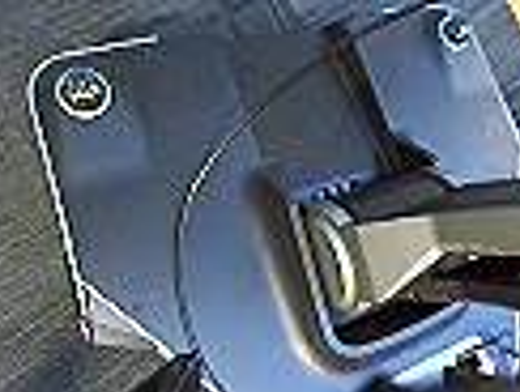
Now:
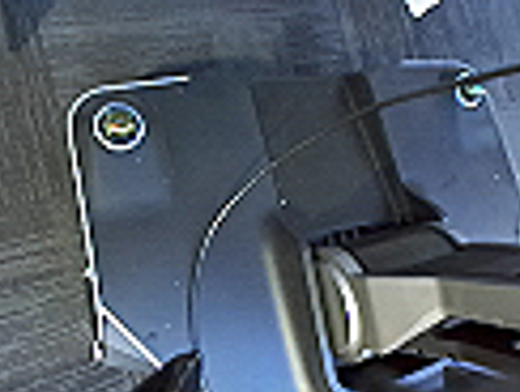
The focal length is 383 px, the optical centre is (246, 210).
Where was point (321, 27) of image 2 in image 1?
out of view
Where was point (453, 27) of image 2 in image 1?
out of view
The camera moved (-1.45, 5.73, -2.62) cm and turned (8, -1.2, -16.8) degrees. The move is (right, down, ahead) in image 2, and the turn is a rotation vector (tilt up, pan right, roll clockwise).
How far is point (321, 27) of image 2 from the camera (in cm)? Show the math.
In image 1: out of view, so can't triangulate
Depth ~ 86.7 cm
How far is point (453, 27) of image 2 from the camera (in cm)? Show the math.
In image 1: out of view, so can't triangulate
Depth ~ 100.9 cm
